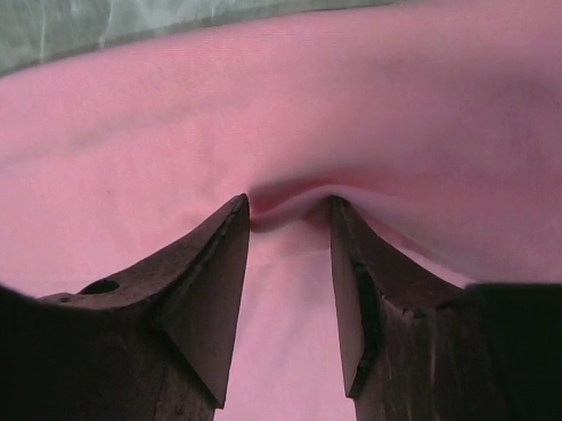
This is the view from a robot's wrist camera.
[request] Gripper needs to go left or right to reach the pinched pink cloth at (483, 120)? Return JSON.
[reply] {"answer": "right"}
